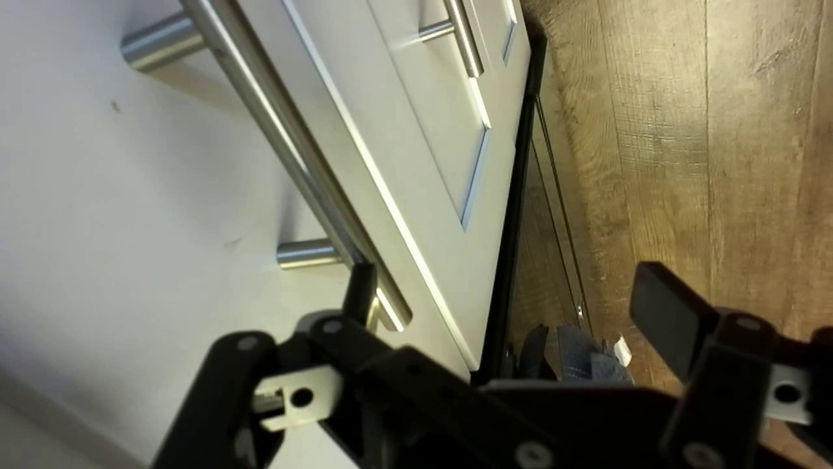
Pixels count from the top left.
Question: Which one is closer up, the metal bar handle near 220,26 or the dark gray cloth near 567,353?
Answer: The metal bar handle is in front.

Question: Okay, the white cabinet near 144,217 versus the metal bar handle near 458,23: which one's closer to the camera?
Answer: The white cabinet sits closer.

